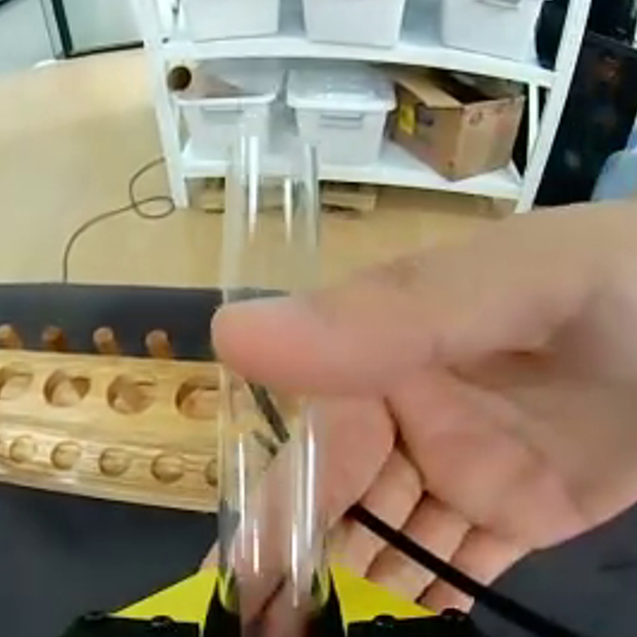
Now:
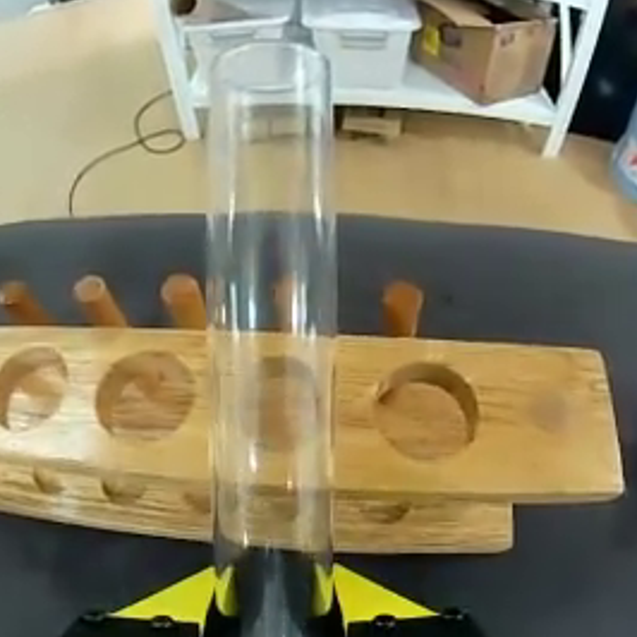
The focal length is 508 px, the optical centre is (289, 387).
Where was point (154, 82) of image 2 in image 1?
[149, 148]
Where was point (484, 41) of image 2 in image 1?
[454, 121]
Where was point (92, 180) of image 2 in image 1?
[87, 240]
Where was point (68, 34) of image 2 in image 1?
[70, 92]
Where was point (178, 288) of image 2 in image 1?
[156, 339]
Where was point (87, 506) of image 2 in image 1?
[89, 479]
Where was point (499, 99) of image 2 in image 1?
[468, 175]
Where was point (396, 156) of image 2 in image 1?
[370, 230]
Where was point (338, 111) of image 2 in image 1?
[321, 190]
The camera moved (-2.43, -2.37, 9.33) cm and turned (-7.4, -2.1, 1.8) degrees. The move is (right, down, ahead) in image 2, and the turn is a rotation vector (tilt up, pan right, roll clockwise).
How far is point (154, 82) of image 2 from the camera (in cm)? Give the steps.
In image 1: (149, 148)
Lens distortion: too large to triangulate
Depth ≈ 165.4 cm
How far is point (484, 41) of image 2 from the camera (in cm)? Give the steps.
In image 1: (454, 121)
Lens distortion: too large to triangulate
Depth ≈ 101.7 cm
